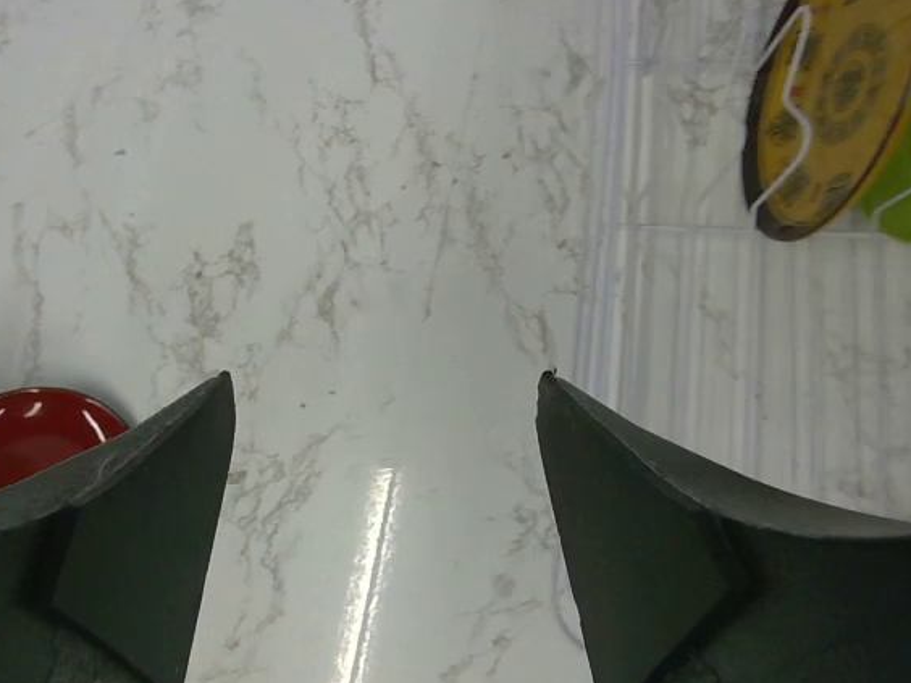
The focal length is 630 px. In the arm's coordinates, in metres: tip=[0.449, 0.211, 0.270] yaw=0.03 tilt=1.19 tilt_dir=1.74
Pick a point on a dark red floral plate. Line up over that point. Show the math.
Dark red floral plate: at (31, 428)
Spot straight below the gripper: (521, 457)
Offset right in the image ≈ -0.347 m
Offset up in the image ≈ 0.026 m
Image right, in the arm's axes = (cos(yaw), sin(yaw)) = (cos(0.03), sin(0.03)) = (1.000, 0.030)
Image up, in the arm's axes = (-sin(yaw), cos(yaw)) = (-0.030, 1.000)
Move = offset right × image right + offset up × image up = -0.347 × (1.000, 0.030) + 0.026 × (-0.030, 1.000) = (-0.348, 0.016) m
Goal = tip + move = (0.449, 0.211) + (-0.348, 0.016) = (0.101, 0.227) m
Length of the move = √((-0.348)² + 0.016²) = 0.348 m
Already lined up (within 0.02 m)? 0.348 ≥ 0.02, so no
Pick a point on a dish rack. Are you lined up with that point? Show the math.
Dish rack: at (748, 347)
Spot straight below the gripper: (521, 457)
Offset right in the image ≈ 0.133 m
Offset up in the image ≈ 0.057 m
Image right, in the arm's axes = (cos(yaw), sin(yaw)) = (cos(0.03), sin(0.03)) = (1.000, 0.030)
Image up, in the arm's axes = (-sin(yaw), cos(yaw)) = (-0.030, 1.000)
Move = offset right × image right + offset up × image up = 0.133 × (1.000, 0.030) + 0.057 × (-0.030, 1.000) = (0.131, 0.061) m
Goal = tip + move = (0.449, 0.211) + (0.131, 0.061) = (0.580, 0.272) m
Length of the move = √(0.131² + 0.061²) = 0.145 m
Lined up (within 0.02 m)? 0.145 ≥ 0.02, so no
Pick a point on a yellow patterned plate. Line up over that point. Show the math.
Yellow patterned plate: at (853, 84)
Spot straight below the gripper: (521, 457)
Offset right in the image ≈ 0.179 m
Offset up in the image ≈ 0.163 m
Image right, in the arm's axes = (cos(yaw), sin(yaw)) = (cos(0.03), sin(0.03)) = (1.000, 0.030)
Image up, in the arm's axes = (-sin(yaw), cos(yaw)) = (-0.030, 1.000)
Move = offset right × image right + offset up × image up = 0.179 × (1.000, 0.030) + 0.163 × (-0.030, 1.000) = (0.174, 0.168) m
Goal = tip + move = (0.449, 0.211) + (0.174, 0.168) = (0.623, 0.379) m
Length of the move = √(0.174² + 0.168²) = 0.242 m
Already lined up (within 0.02 m)? 0.242 ≥ 0.02, so no
